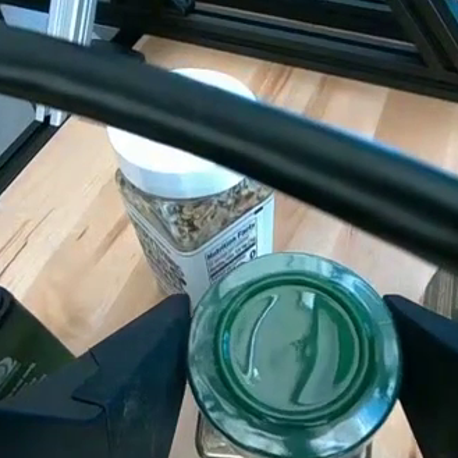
Suppose I flip the picture like a mirror. Where does the white-lidded jar near 199,208 land relative to the green-capped jar near 295,365: right or left? Right
With x set to the green-capped jar near 295,365's center column, would img[:, :x] contain the white-lidded jar near 199,208's center? Yes
Scanning the photo bottom row first and moving up, which gets encountered later, the green-capped jar near 295,365 or the white-lidded jar near 199,208? The white-lidded jar
